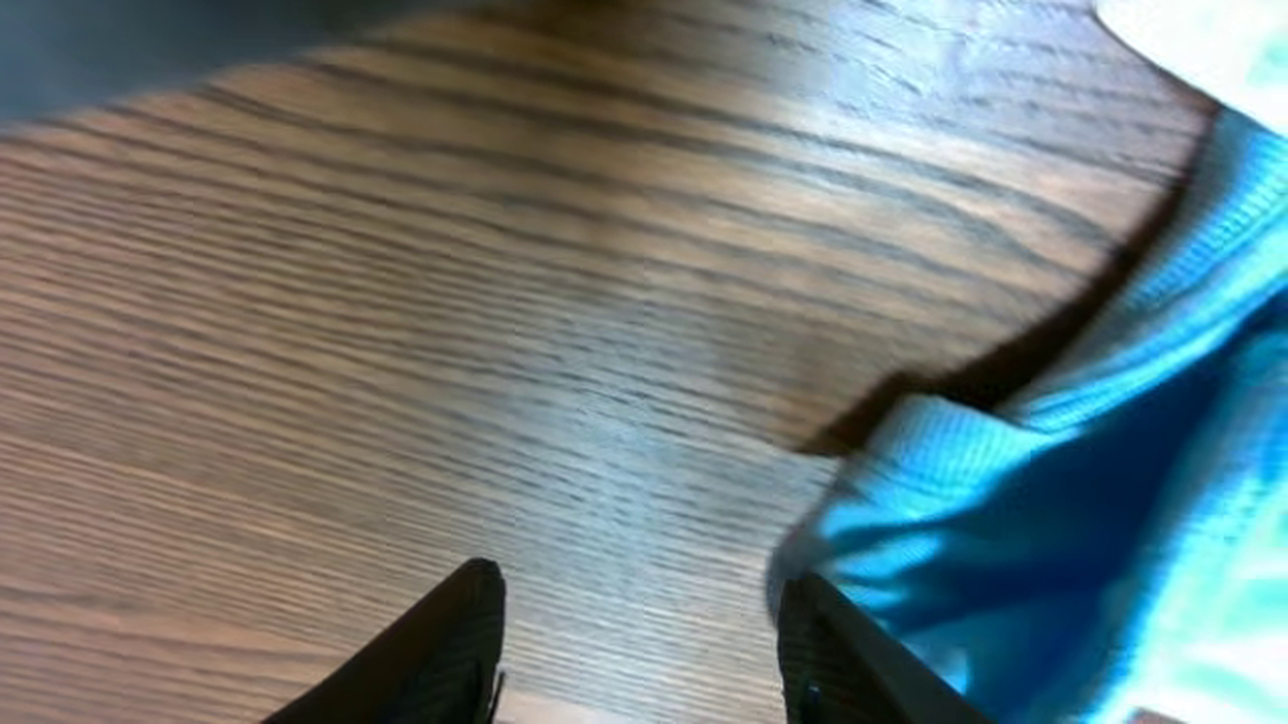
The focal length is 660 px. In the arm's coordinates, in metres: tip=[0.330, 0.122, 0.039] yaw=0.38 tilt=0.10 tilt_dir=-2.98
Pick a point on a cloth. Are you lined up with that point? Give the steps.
Cloth: at (1049, 533)
Going straight down, the gripper lands at: (665, 429)
Gap right in the image: about 0.079 m
Gap up in the image: about -0.015 m
Image right, in the arm's axes = (cos(yaw), sin(yaw)) = (cos(0.38), sin(0.38)) = (0.929, 0.371)
Image up, in the arm's axes = (-sin(yaw), cos(yaw)) = (-0.371, 0.929)
Move = gap right * image right + gap up * image up = 0.079 * (0.929, 0.371) + (-0.015) * (-0.371, 0.929) = (0.079, 0.015) m
New position = tip + move = (0.330, 0.122) + (0.079, 0.015) = (0.409, 0.137) m
Length of the move = sqrt(0.079^2 + 0.015^2) = 0.080 m
Lined up (within 0.02 m)? 0.080 >= 0.02, so no
